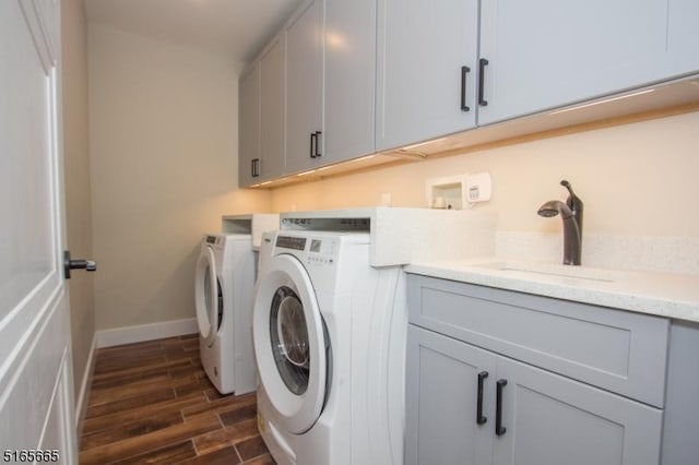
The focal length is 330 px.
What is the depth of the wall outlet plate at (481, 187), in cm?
152.9
